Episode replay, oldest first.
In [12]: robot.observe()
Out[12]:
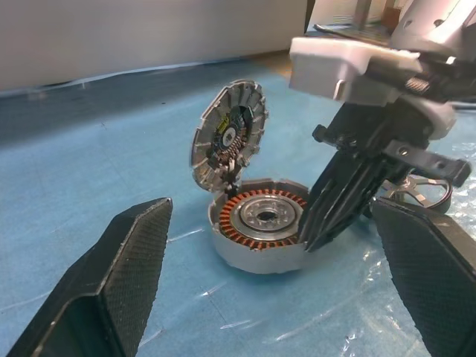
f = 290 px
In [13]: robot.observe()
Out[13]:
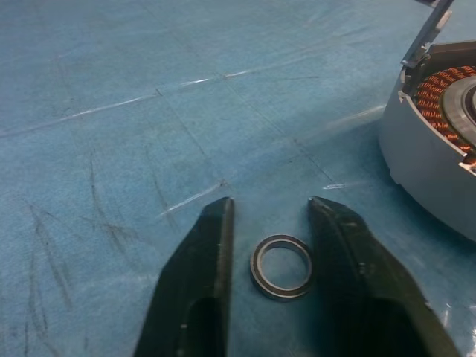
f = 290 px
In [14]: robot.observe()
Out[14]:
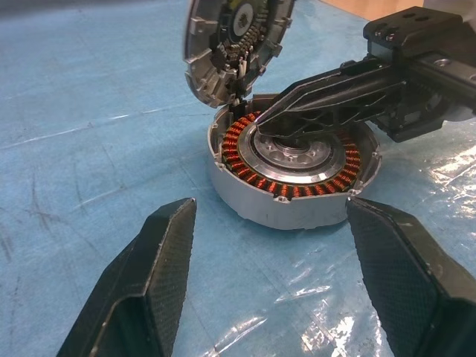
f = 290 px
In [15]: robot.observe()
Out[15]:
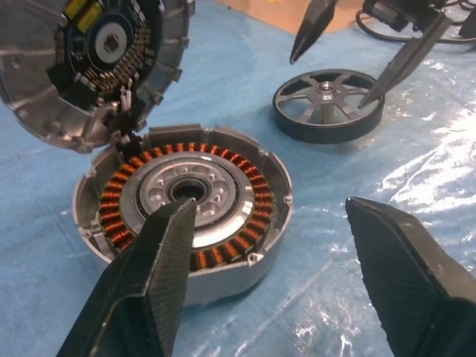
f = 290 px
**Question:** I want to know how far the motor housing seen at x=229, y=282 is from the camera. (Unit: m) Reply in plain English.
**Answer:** The motor housing seen at x=229, y=282 sits about 0.109 m away.

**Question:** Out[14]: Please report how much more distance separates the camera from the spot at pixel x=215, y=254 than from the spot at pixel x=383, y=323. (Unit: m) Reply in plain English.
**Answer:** Around 0.054 m deeper.

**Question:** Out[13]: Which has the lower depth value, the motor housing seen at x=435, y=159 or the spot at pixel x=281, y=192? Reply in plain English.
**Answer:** The motor housing seen at x=435, y=159 is nearer.

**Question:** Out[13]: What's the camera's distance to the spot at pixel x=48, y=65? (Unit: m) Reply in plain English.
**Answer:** I'd estimate 0.163 m.

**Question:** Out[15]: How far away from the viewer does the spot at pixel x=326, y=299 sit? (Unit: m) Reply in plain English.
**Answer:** Approximately 0.121 m.

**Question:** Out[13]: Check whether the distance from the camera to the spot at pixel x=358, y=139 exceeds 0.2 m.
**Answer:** No

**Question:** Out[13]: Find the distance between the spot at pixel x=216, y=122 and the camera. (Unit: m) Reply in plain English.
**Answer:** 0.134 m.

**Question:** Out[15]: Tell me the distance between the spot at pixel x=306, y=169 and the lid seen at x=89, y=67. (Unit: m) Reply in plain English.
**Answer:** Roughly 0.129 m.

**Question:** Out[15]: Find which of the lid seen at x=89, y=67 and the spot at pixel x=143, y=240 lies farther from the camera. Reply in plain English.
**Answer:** The lid seen at x=89, y=67 is the farther one.

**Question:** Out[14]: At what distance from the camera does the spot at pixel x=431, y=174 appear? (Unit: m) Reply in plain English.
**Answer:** It's roughly 0.179 m from the lens.

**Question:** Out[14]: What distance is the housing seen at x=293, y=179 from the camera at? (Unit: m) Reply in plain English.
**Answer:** The depth is 0.137 m.

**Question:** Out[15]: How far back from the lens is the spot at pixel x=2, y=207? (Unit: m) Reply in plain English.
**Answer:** The spot at pixel x=2, y=207 sits about 0.145 m away.

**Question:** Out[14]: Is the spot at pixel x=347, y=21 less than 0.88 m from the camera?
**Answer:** Yes

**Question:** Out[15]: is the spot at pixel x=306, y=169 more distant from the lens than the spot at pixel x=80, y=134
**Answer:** Yes

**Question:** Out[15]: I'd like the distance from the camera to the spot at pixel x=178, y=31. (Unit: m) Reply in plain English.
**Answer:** Roughly 0.140 m.

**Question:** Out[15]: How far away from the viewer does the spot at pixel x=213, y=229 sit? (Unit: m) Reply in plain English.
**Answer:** About 0.116 m from the camera.

